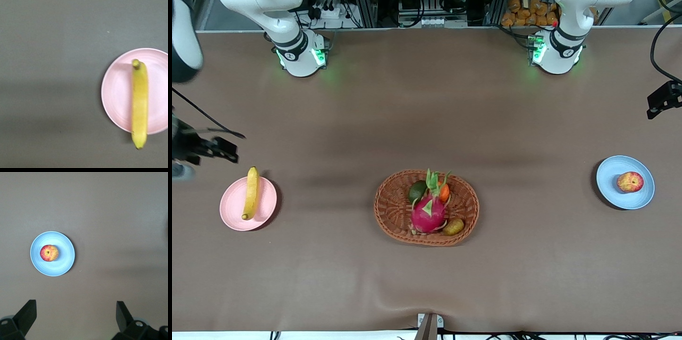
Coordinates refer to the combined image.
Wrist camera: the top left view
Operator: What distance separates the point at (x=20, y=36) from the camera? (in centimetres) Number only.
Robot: 51.4
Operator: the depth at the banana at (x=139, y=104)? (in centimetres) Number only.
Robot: 49.0
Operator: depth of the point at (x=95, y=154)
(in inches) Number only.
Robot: 20.8
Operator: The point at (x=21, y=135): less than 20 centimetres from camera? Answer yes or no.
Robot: No
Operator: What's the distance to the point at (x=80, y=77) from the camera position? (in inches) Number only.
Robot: 20.2
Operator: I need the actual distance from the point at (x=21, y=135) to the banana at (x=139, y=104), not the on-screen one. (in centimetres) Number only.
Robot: 29.5
